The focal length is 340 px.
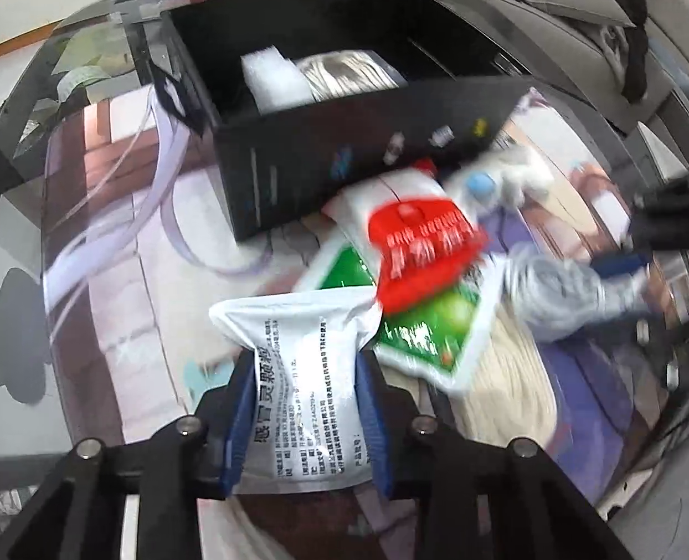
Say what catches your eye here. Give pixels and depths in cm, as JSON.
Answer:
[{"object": "black box", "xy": [355, 148], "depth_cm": 13.2}, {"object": "green packet", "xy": [421, 324], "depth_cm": 13.8}, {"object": "red-and-white packet", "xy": [427, 248], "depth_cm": 13.1}, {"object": "white printed pouch", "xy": [304, 375], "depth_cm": 12.0}, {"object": "white sachet", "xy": [304, 347], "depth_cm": 12.6}]

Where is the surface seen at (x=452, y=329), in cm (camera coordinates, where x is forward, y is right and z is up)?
(13.8, 4.6, -2.1)

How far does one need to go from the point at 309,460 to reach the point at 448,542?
0.07 metres

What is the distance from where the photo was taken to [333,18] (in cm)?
17.7

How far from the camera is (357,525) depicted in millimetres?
116

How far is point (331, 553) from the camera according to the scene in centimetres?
10.9

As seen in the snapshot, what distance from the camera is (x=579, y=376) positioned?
161 millimetres

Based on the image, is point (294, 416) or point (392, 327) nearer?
point (294, 416)

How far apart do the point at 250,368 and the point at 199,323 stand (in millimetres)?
45

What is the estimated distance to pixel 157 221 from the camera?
15.1 cm

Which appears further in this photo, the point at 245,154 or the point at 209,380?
the point at 209,380

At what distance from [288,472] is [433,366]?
0.229ft

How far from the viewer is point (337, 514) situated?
11.7cm

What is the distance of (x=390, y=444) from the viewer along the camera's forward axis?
0.08 meters

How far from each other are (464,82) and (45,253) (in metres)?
0.23

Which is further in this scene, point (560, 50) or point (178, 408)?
point (560, 50)

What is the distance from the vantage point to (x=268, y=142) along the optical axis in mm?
105

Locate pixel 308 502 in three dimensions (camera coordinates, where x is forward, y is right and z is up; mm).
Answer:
(117, -12, -91)
